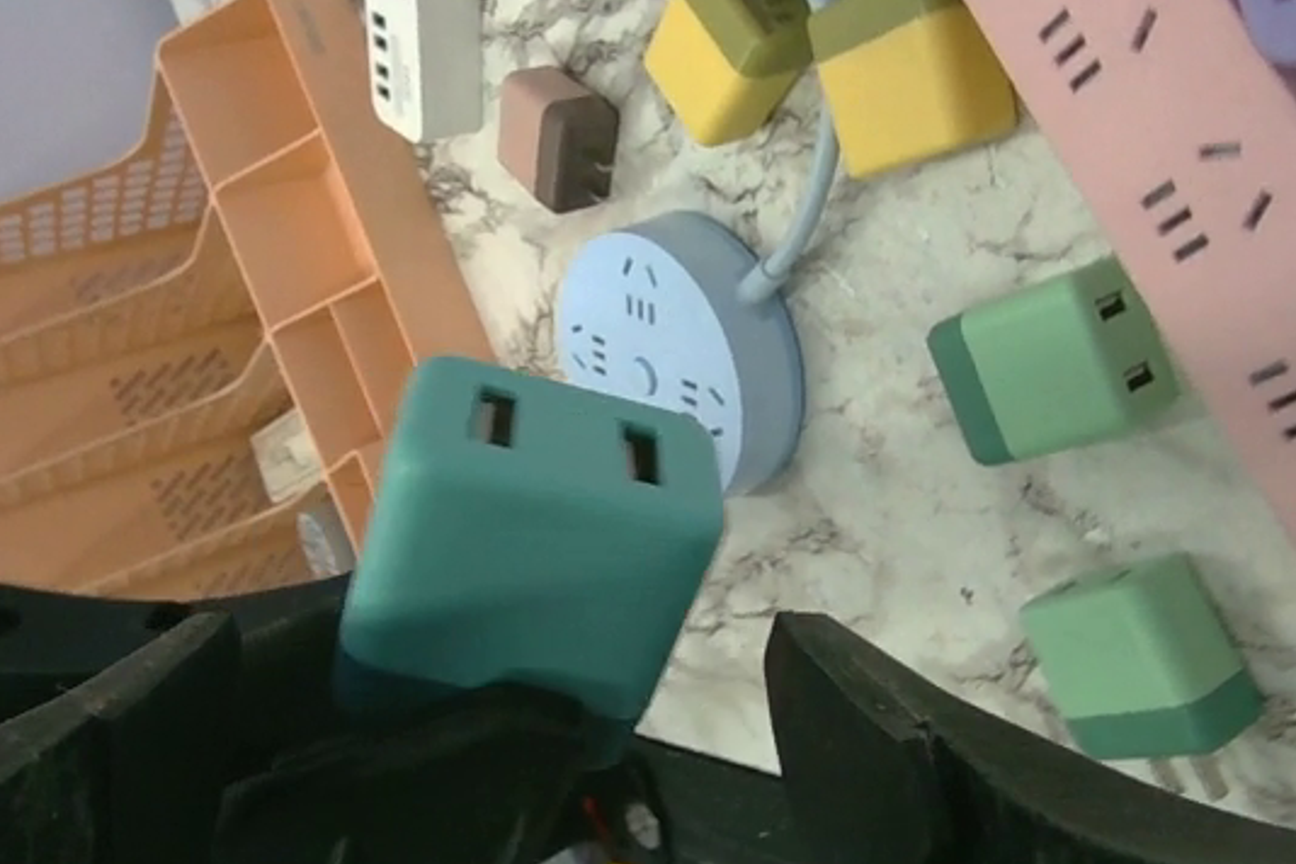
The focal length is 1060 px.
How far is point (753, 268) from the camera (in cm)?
33.7
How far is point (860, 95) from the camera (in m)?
0.27
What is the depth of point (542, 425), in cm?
12.4
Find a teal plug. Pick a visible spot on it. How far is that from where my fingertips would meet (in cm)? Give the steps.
Where the fingertips would meet: at (507, 630), depth ≈ 14.9 cm
Teal plug: at (1052, 360), depth ≈ 24.8 cm
Ahead = object depth − fingertip depth = 24.8 − 14.9 = 9.9 cm
Right of the fingertips ≈ 12.4 cm
Down from the fingertips ≈ -5.1 cm
Distance = √(ahead² + right² + down²) = √(9.9² + 12.4² + (-5.1)²) = 16.7 cm
